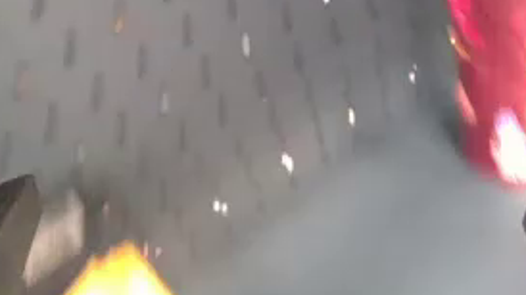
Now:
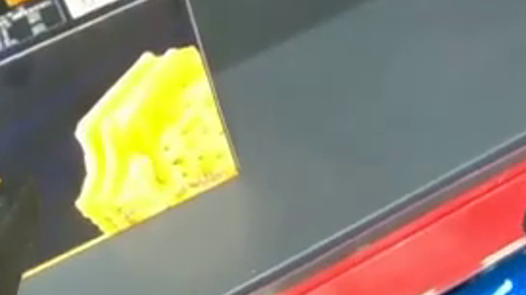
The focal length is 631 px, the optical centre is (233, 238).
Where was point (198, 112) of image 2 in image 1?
out of view
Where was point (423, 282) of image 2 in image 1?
out of view
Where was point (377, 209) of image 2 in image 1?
out of view
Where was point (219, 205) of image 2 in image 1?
out of view
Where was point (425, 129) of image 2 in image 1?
out of view
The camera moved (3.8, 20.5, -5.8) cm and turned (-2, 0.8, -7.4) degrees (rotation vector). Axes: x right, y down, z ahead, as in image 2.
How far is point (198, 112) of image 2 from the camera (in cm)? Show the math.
Match in image 1: out of view, so can't triangulate
Estimated depth ≈ 26.8 cm
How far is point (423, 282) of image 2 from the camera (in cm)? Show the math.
Match in image 1: out of view, so can't triangulate
Estimated depth ≈ 29.2 cm
